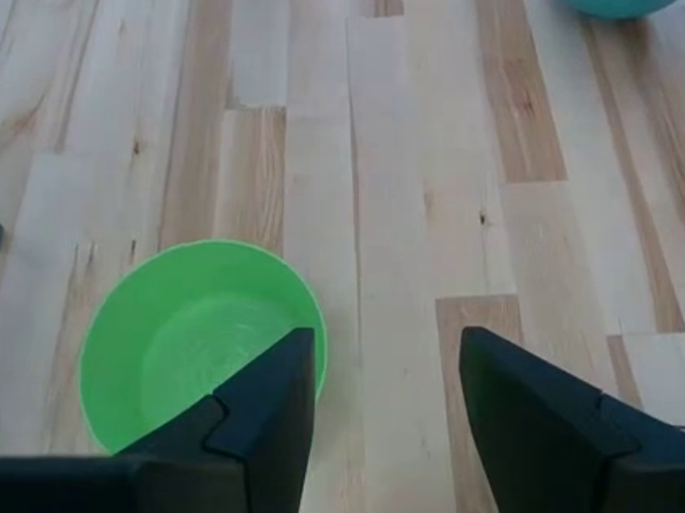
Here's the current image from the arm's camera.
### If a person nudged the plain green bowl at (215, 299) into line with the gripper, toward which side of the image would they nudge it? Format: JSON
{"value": "right"}

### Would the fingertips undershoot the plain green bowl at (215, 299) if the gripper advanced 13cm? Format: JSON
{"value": true}

